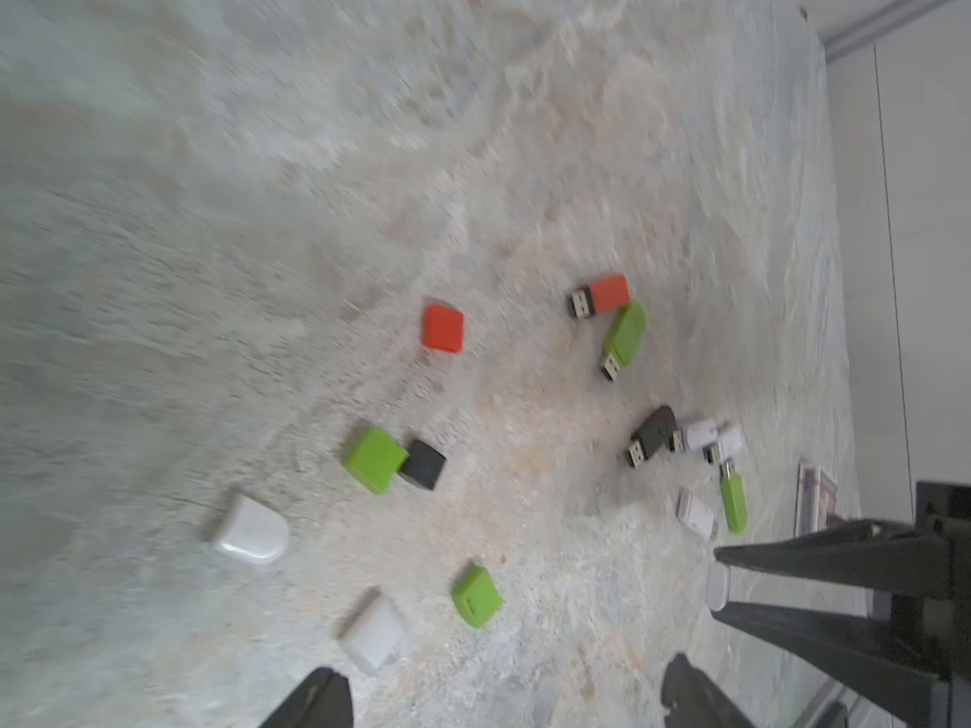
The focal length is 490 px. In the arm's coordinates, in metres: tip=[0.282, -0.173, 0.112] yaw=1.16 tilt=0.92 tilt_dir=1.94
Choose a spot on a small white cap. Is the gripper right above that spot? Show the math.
Small white cap: pixel (252, 537)
Spot straight below the gripper: (310, 594)
Error right in the image ≈ -0.020 m
Error up in the image ≈ 0.019 m
Image right, in the arm's axes = (cos(yaw), sin(yaw)) = (cos(1.16), sin(1.16)) = (0.399, 0.917)
Image up, in the arm's axes = (-sin(yaw), cos(yaw)) = (-0.917, 0.399)
Move = error right · image right + error up · image up = -0.020 · (0.399, 0.917) + 0.019 · (-0.917, 0.399) = (-0.025, -0.011) m
Goal = tip + move = (0.282, -0.173) + (-0.025, -0.011) = (0.257, -0.184) m
Length of the move = √((-0.025)² + (-0.011)²) = 0.027 m
Lined up (within 0.02 m)? 0.027 ≥ 0.02, so no
